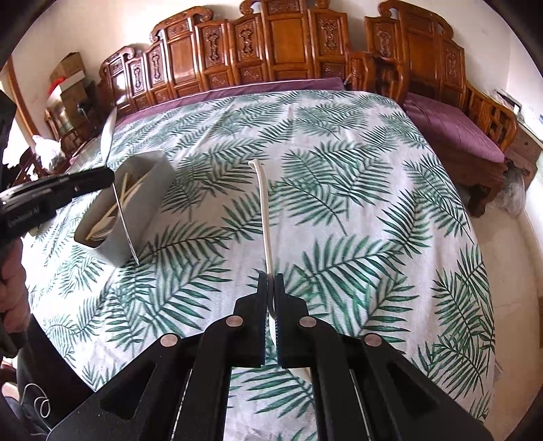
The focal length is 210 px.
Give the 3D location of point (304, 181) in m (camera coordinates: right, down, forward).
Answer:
(0.049, -0.068, 0.291)

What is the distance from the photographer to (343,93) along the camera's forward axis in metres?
0.488

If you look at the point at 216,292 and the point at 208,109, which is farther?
the point at 208,109

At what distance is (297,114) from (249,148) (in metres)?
0.166

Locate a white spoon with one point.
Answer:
(265, 217)

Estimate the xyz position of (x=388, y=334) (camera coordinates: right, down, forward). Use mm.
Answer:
(113, 101, 158)

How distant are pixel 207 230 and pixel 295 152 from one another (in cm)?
19.5

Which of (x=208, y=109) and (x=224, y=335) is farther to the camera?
(x=208, y=109)

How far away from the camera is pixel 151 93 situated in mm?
1143

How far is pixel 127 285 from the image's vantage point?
8.88 inches

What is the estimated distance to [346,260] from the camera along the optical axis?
212mm

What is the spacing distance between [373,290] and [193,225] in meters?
0.234

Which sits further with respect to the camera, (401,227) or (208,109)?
(208,109)

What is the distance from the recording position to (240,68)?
0.980 m

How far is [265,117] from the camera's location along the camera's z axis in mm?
435

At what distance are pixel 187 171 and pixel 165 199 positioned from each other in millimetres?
69

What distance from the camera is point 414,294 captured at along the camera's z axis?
0.572 feet

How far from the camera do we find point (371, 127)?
369 mm
